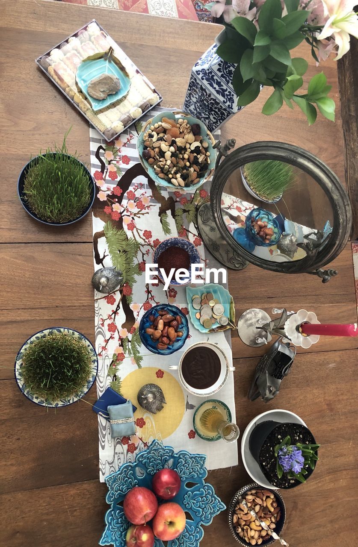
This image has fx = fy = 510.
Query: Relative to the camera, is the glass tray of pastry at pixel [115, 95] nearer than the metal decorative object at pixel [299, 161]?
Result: no
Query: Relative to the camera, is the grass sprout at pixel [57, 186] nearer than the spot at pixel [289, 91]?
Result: no
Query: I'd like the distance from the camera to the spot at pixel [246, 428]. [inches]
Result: ~44 inches
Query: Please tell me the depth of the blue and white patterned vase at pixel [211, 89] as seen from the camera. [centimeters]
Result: ~102 centimeters
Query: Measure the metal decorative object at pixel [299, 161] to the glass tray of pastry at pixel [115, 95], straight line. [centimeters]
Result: ~47 centimeters
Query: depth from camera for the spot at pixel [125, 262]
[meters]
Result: ~1.12 meters
